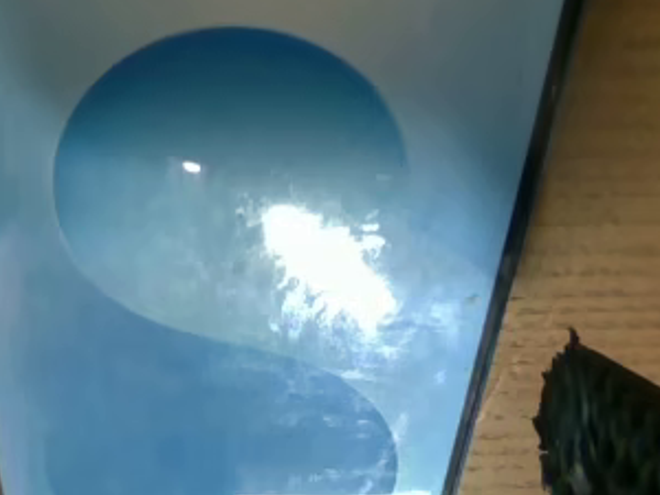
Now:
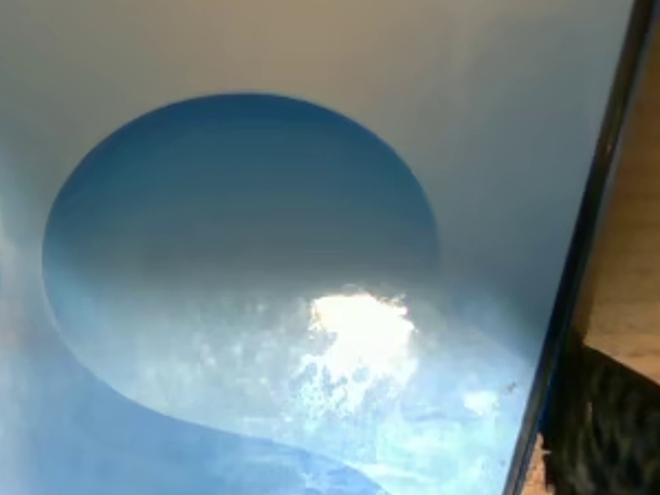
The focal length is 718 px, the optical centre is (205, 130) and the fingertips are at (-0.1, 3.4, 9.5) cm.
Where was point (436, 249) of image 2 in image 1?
[404, 170]
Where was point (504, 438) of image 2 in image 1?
[467, 345]
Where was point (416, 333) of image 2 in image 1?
[388, 247]
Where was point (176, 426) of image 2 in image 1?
[171, 335]
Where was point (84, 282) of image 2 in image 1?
[89, 204]
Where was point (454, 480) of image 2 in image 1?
[422, 385]
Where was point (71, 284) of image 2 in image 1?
[77, 207]
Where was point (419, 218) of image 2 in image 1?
[388, 142]
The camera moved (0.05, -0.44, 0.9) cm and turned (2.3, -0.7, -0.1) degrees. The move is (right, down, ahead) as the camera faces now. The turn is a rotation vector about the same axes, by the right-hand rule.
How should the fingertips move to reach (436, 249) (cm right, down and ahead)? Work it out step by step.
Match in image 1: (404, 170)
Lens distortion: small
Without the rotation = (404, 170) rotated by (-2.3, 0.7, 0.1) degrees = (414, 200)
Parallax in y = 200 - 249 = -49 px
Pixels from centre = 200 - 130 = 70 px
Depth = (focal length * move down - pixels from centre * move ahead) / parallax = (718 * (-0.44) - 70 * 0.9) / (-49) = (-315.92 - 63) / (-49) = -378.92 / (-49) = 7.7 cm
Right of the camera = (x - centre x) * depth / focal length = (436 - 205) * 7.7 / 718 = 2.5 cm
Down from the camera = (y - centre y) * depth / focal length = (249 - 130) * 7.7 / 718 = 1.3 cm
From the fingertips = (right, down, depth) - fingertips = (2.5, 1.3, 7.7) - (-0.1, 3.4, 9.5) = (2.6, -2.1, -1.8) cm
Between the fingers? no
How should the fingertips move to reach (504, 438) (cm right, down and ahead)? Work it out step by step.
Match in image 1: (467, 345)
Lens distortion: small
Without the rotation = (467, 345) rotated by (-2.3, 0.7, 0.1) degrees = (480, 378)
Parallax in y = 378 - 438 = -60 px
Pixels from centre = 378 - 130 = 248 px
Depth = (focal length * move down - pixels from centre * move ahead) / parallax = (718 * (-0.44) - 248 * 0.9) / (-60) = (-315.92 - 223.2) / (-60) = -539.12 / (-60) = 9.0 cm
Right of the camera = (x - centre x) * depth / focal length = (504 - 205) * 9.0 / 718 = 3.7 cm
Down from the camera = (y - centre y) * depth / focal length = (438 - 130) * 9.0 / 718 = 3.9 cm
From the fingertips = (right, down, depth) - fingertips = (3.7, 3.9, 9.0) - (-0.1, 3.4, 9.5) = (3.8, 0.5, -0.5) cm
Between the fingers? maybe
